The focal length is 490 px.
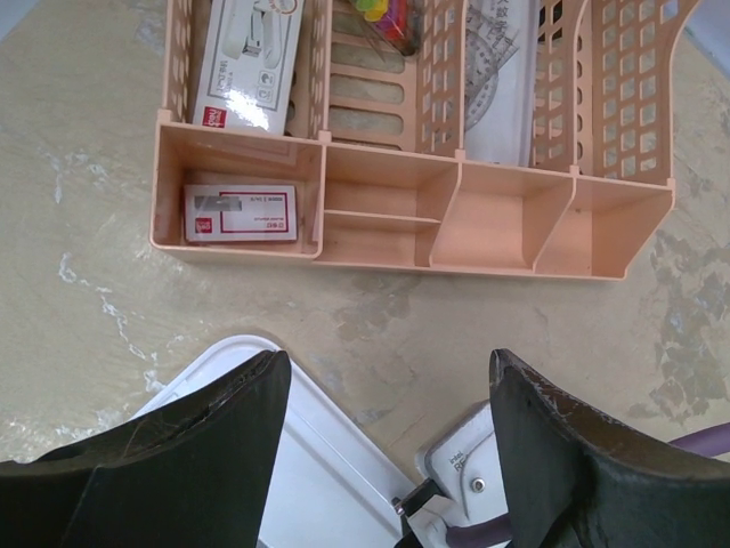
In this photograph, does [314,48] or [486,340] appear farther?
[486,340]

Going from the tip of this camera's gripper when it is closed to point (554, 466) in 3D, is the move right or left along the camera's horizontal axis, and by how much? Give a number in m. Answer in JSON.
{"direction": "right", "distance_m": 0.025}

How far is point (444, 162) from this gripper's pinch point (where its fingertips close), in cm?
17.0

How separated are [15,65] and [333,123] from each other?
0.196m

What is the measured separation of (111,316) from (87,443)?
26.7 centimetres

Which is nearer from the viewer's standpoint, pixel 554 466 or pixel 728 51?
pixel 554 466

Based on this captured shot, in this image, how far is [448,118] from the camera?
1.010 feet

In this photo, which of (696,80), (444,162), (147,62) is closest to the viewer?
(444,162)

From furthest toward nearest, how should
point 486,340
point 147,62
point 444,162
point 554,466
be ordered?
point 486,340 → point 147,62 → point 444,162 → point 554,466

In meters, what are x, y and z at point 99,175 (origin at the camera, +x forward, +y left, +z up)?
(0.327, 0.167, 0.062)

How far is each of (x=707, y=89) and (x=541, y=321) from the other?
0.293 m

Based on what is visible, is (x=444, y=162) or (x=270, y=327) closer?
(x=444, y=162)

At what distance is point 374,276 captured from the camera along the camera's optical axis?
36.2 cm

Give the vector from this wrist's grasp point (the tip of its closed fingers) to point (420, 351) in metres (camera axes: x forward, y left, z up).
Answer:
(0.218, -0.035, -0.031)

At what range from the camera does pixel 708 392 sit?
1.389 feet

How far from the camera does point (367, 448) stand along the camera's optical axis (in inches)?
13.53

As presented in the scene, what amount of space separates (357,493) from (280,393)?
0.764ft

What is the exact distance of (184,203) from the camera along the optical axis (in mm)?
320

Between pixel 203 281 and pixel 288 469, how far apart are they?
13.7 cm

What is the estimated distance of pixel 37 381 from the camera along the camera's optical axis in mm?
314

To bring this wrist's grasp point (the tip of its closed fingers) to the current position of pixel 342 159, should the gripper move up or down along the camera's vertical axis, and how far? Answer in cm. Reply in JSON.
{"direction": "up", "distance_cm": 9.4}

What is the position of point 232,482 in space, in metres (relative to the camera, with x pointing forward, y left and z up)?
(0.102, 0.027, -0.043)

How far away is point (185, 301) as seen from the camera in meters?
0.334

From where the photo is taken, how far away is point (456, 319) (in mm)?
374

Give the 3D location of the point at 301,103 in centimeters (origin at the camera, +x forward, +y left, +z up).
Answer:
(35.0, 4.4, 12.0)

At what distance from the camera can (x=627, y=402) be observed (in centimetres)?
40.3

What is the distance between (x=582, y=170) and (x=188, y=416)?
0.392 metres
